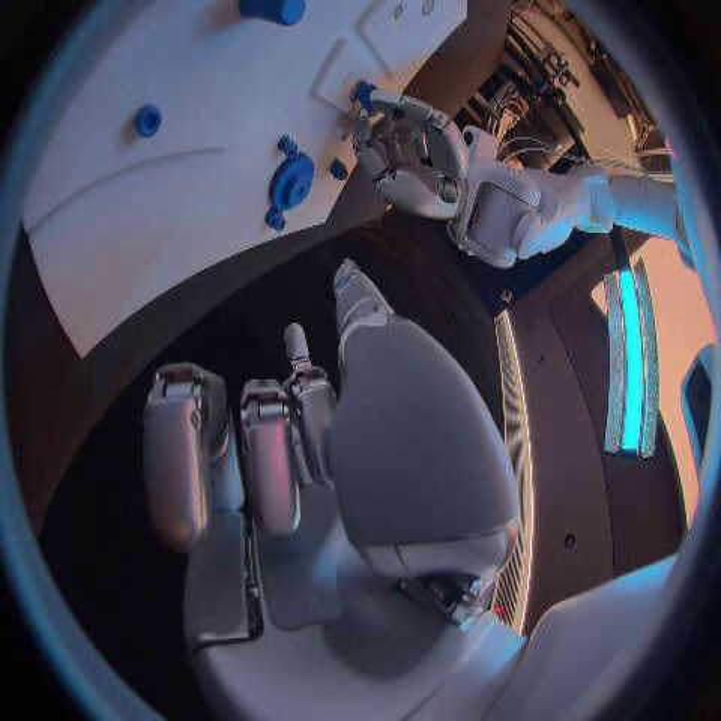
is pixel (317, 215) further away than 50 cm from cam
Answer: no
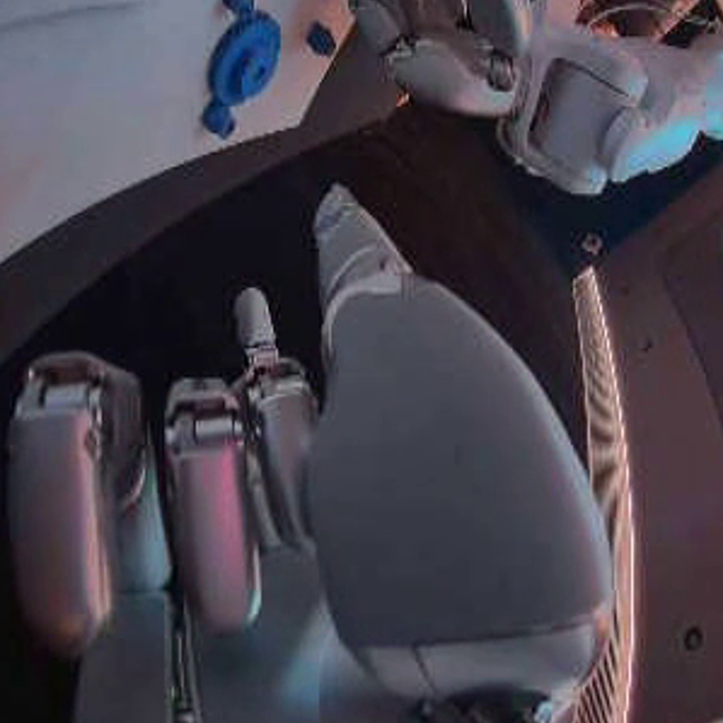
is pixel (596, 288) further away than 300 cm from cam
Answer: no
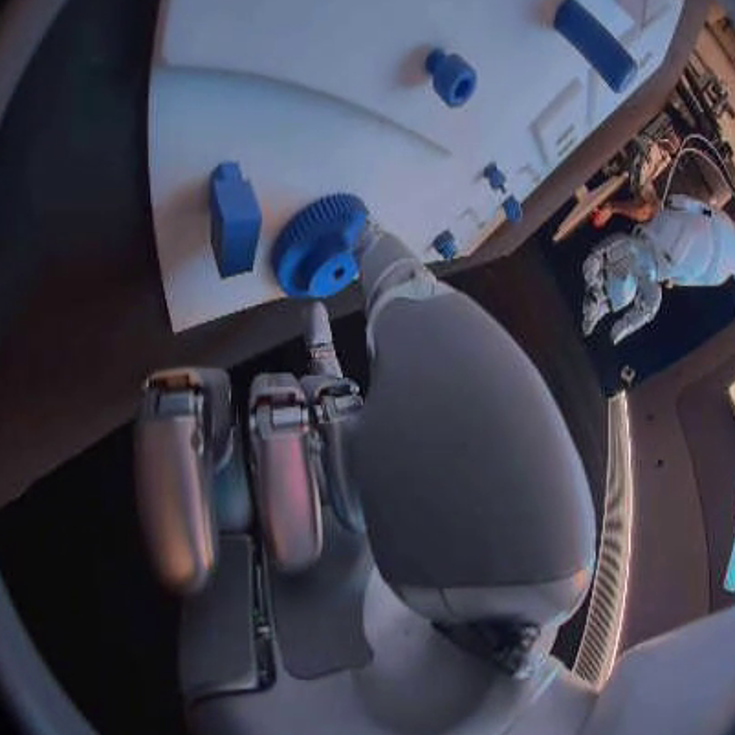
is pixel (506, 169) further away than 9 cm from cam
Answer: yes
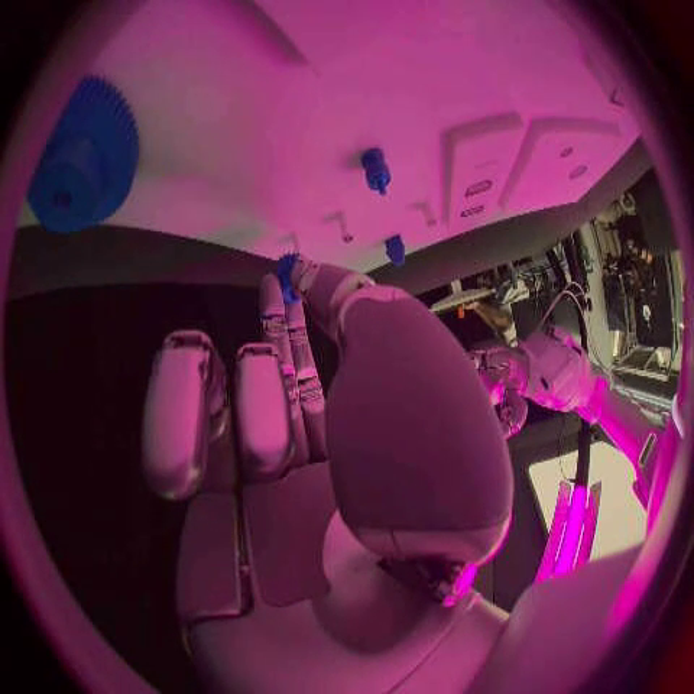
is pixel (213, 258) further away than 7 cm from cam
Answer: yes
